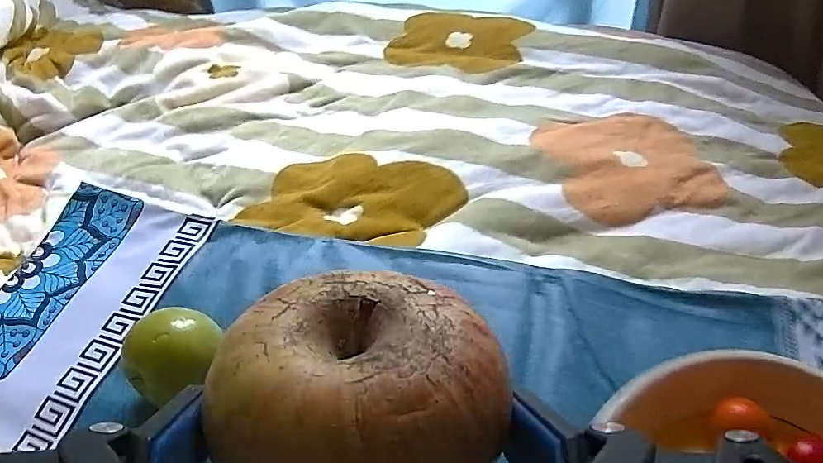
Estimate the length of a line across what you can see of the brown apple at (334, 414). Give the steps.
Physical size ≈ 6.0 cm
Edge pixels: (201, 412), (510, 418)
Size in the image = √((510 − 201)² + (418 − 412)²) = 309 px
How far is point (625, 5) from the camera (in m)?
1.409
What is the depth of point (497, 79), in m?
1.027
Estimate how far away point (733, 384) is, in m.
0.272
